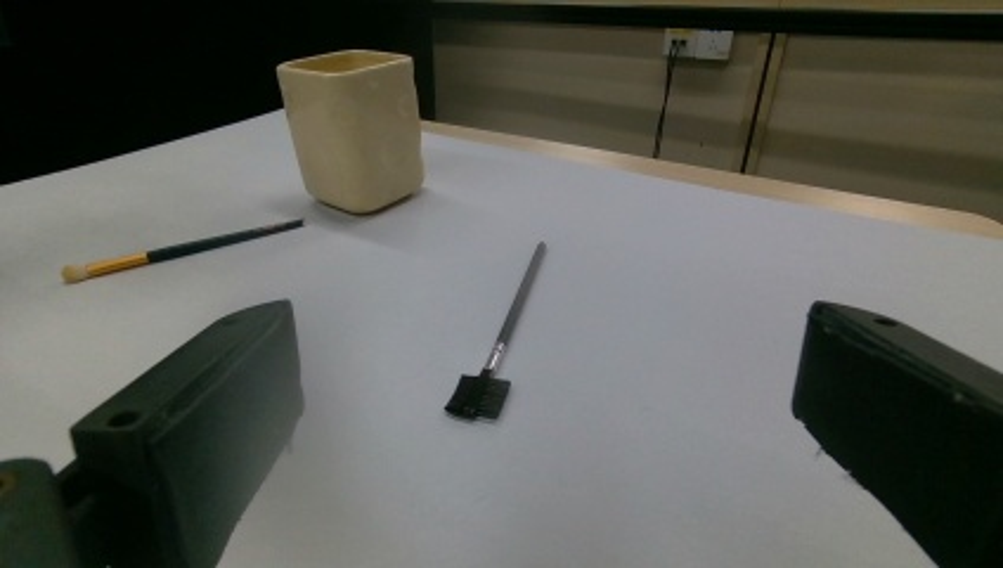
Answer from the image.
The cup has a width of 97 millimetres.
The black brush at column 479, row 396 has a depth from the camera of 238 millimetres.
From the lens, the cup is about 360 millimetres away.
